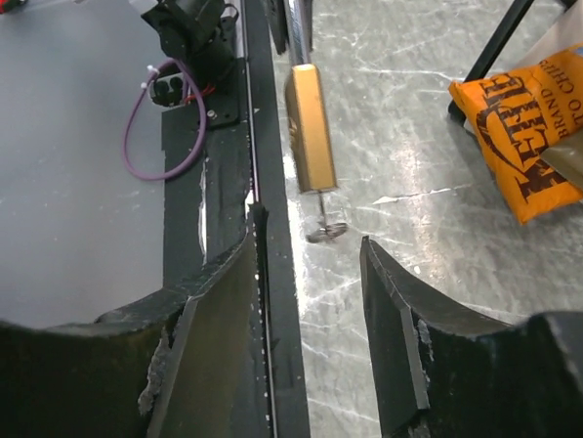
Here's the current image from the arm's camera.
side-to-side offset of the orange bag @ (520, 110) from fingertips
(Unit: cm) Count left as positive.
-20.5
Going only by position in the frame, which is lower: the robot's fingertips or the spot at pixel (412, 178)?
the robot's fingertips
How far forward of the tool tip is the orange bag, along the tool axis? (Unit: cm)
23.6
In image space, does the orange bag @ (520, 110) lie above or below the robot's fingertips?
above
